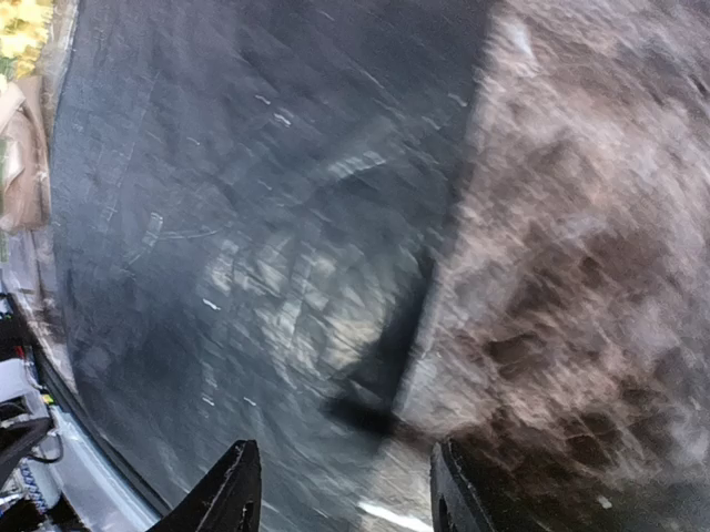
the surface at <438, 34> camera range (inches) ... 3.0
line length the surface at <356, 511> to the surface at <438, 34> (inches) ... 5.8
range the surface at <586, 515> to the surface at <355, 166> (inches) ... 4.5
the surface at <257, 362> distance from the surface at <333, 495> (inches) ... 2.2
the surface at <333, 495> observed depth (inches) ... 4.7
